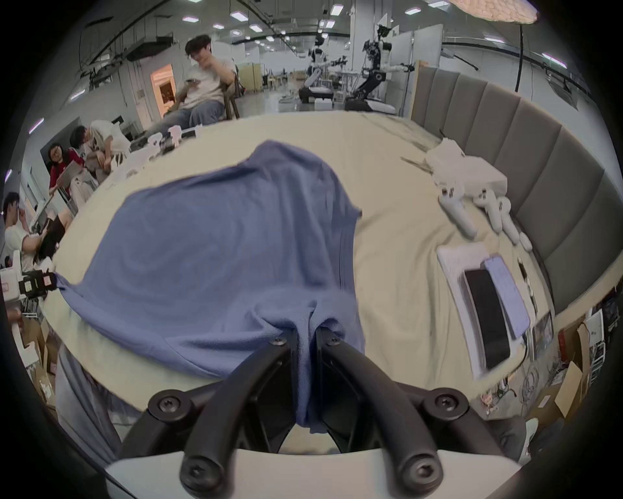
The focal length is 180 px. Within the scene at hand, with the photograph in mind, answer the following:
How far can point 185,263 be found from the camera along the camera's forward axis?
253mm

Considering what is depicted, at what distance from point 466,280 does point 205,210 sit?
481 mm

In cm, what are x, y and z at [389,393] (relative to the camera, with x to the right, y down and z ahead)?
(2.7, 5.0, 4.7)

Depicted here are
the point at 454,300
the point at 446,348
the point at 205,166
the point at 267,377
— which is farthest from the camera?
the point at 205,166

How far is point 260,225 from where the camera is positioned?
29.8 centimetres

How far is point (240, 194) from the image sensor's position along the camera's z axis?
350 millimetres

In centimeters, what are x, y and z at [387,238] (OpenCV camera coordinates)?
(12.2, -1.8, 28.0)

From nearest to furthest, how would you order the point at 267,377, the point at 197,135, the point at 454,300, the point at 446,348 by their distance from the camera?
the point at 267,377 < the point at 446,348 < the point at 454,300 < the point at 197,135

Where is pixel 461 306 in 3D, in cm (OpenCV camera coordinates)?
(22.1, 8.3, 20.6)

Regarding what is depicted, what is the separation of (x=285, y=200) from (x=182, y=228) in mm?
208

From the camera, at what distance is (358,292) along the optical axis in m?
0.228

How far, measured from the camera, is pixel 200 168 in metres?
0.443

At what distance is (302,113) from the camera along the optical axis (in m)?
0.765

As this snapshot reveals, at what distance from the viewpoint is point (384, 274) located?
243 millimetres

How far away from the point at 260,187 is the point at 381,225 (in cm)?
24.8

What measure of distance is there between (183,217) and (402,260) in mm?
413

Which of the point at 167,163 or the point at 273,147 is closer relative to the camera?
the point at 273,147

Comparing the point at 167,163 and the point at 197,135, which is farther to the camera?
the point at 197,135

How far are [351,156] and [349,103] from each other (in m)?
2.280

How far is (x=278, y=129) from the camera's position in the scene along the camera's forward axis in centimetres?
59.7

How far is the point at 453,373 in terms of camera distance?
0.501ft

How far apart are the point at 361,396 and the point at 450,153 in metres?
0.625

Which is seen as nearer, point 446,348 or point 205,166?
point 446,348
